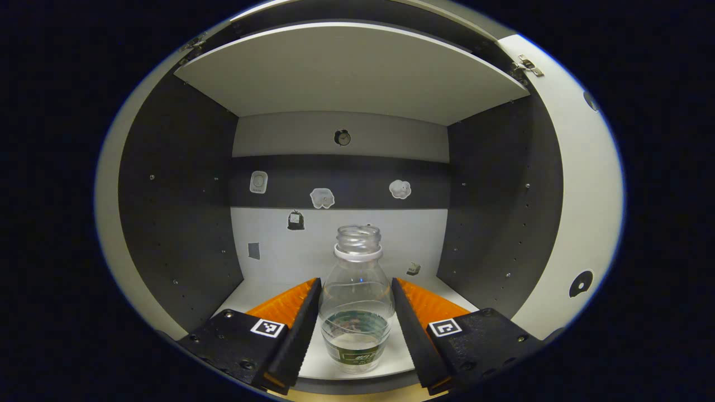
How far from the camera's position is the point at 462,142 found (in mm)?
307

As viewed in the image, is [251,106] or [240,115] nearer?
[251,106]

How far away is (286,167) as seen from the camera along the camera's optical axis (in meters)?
0.32

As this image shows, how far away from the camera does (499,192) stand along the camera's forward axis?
0.717ft

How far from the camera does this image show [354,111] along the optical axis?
31.7 centimetres

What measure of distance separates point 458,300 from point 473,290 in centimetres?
4.6

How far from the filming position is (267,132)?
30.4 centimetres

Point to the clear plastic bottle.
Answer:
[356, 304]

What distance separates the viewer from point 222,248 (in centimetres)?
26.5

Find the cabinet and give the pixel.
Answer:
[174,184]

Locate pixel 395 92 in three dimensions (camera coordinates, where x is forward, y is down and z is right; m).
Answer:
(0.232, -0.202, 0.062)

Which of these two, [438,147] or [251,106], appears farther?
[438,147]

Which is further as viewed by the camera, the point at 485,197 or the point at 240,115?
the point at 240,115

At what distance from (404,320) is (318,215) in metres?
0.27

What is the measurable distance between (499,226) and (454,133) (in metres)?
0.25

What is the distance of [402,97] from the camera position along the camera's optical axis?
0.804ft

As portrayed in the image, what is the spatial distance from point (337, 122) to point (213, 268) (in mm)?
392

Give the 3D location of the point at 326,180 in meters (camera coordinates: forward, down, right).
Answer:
(0.330, -0.048, -0.057)

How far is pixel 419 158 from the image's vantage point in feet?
1.15
